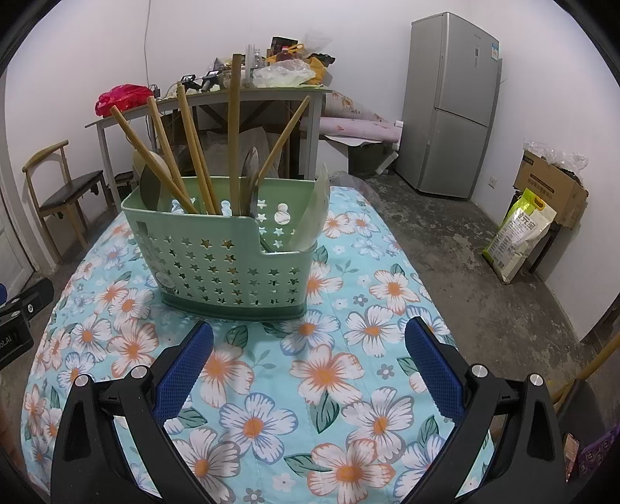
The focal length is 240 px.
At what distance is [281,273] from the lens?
8.39 inches

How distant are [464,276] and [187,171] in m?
1.632

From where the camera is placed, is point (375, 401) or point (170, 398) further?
point (375, 401)

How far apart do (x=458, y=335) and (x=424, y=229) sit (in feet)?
2.547

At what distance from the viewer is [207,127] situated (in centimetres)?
168.6

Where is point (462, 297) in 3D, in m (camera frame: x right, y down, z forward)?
(0.748, 0.196, 0.959)

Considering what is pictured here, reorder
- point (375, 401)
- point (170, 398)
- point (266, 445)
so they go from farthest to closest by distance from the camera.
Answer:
1. point (375, 401)
2. point (266, 445)
3. point (170, 398)

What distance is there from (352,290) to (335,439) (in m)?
0.178

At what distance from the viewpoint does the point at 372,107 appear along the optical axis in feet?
6.016

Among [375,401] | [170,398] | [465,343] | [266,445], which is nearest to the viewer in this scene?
[170,398]

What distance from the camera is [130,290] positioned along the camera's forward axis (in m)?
0.250

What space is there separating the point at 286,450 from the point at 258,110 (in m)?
1.946

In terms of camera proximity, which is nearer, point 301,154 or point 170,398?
point 170,398

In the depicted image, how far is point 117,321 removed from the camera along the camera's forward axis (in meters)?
0.209

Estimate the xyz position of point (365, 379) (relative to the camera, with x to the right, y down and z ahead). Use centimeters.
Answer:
(5.7, 12.0, 20.6)

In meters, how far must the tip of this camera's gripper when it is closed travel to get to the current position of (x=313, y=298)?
0.159

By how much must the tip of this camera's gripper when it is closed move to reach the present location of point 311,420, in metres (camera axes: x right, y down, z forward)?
(0.003, 0.107, 0.044)

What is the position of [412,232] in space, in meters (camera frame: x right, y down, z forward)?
(0.645, -0.146, 1.353)

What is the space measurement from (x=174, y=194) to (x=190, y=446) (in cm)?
22.0

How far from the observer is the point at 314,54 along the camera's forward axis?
1.352 m

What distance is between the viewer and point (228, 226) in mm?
169

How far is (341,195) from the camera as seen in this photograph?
471 mm

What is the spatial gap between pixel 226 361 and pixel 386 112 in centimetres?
234.8

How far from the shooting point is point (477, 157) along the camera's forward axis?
1564 millimetres

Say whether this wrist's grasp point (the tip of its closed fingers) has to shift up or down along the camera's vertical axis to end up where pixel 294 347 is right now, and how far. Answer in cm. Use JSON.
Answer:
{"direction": "down", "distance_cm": 5.6}

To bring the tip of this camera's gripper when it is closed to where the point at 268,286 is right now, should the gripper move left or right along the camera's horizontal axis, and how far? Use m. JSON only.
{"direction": "left", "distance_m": 0.038}

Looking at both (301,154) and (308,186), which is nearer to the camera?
(308,186)
